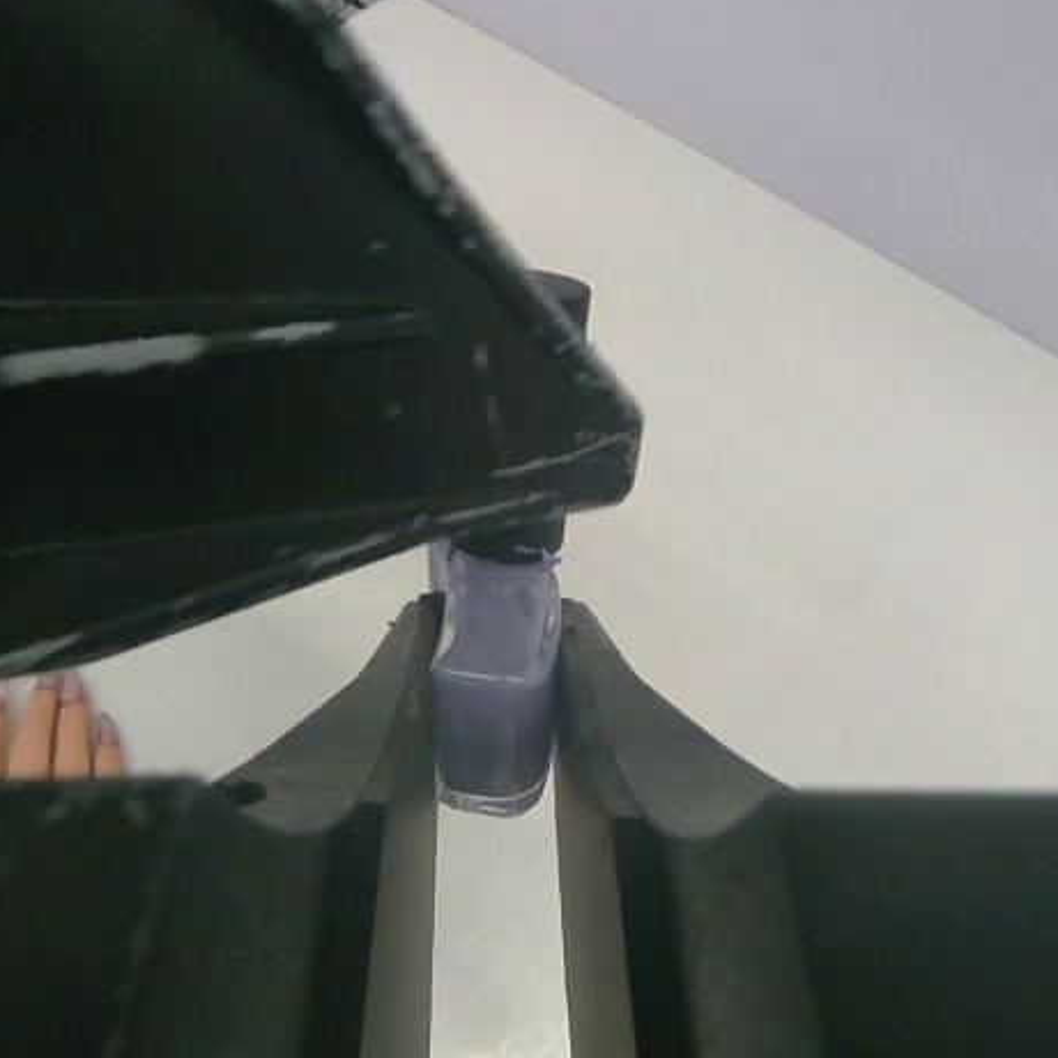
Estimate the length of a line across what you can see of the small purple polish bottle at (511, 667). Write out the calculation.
Real size ≈ 1.6 cm
Opposite edges: (433, 667), (555, 667)
Size in pixels = 555 - 433 = 122 px
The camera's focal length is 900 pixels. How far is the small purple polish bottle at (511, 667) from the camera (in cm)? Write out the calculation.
Distance = focal length * real size / size in pixels = 900 * 1.6 / 122 = 11.8 cm
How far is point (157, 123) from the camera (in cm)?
6.7
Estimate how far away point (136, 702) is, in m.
0.454
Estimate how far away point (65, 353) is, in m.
0.069
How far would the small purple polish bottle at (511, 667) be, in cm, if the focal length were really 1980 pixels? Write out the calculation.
Distance = focal length * real size / size in pixels = 1980 * 1.6 / 122 = 26.0 cm
